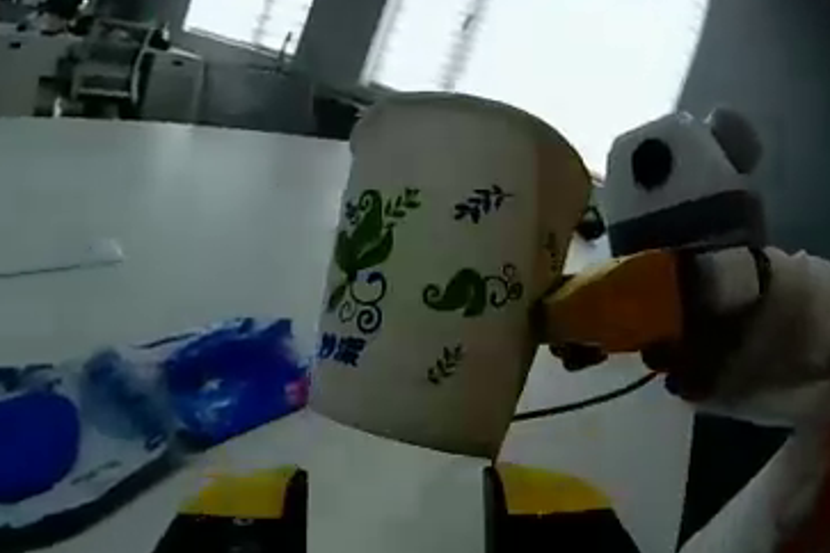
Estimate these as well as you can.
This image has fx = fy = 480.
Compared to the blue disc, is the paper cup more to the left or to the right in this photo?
Right.
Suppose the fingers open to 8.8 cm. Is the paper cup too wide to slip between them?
No.
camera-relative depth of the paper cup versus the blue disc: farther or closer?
Closer.
